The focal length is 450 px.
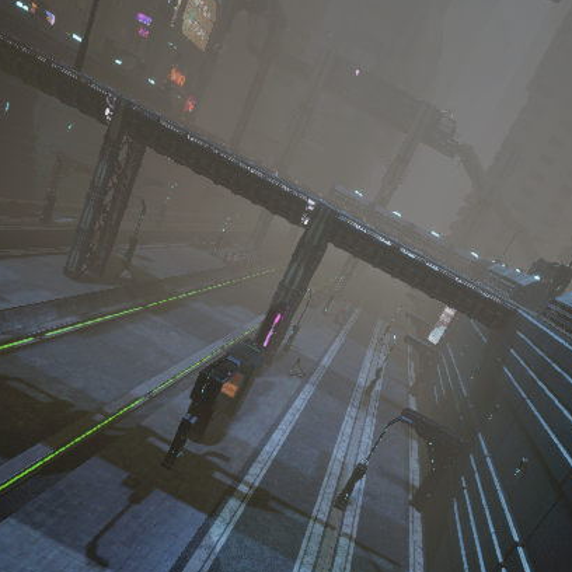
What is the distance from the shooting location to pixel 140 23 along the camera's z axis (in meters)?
63.1

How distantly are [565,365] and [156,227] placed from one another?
49175mm

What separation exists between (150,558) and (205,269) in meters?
36.4

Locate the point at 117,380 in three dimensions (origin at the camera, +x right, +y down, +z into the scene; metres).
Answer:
(-9.00, 5.36, 25.42)

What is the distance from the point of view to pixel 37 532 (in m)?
14.0

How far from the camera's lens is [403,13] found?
7959cm

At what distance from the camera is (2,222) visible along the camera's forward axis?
3727 centimetres

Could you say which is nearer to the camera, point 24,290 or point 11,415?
point 11,415

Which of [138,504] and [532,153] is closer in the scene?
[138,504]

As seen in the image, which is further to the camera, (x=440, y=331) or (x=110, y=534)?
(x=440, y=331)

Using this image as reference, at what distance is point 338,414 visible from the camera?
29942mm

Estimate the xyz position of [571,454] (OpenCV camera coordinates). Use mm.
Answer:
(9077, 5367, 12608)

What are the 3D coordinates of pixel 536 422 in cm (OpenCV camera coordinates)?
(969, 529, 1568)

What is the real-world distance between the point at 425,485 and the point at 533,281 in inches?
609

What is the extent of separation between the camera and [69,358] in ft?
84.4

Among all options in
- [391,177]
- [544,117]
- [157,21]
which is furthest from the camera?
[544,117]

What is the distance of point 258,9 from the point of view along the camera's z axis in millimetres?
64982

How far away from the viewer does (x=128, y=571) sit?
13708 mm

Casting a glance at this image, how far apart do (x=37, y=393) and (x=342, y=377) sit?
22.1 meters

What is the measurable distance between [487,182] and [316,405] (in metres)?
53.4

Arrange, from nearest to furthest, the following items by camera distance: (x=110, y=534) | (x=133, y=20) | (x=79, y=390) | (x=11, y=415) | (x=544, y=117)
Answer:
(x=110, y=534) < (x=11, y=415) < (x=79, y=390) < (x=133, y=20) < (x=544, y=117)

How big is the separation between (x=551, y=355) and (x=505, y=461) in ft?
16.2

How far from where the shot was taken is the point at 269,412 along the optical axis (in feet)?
86.6
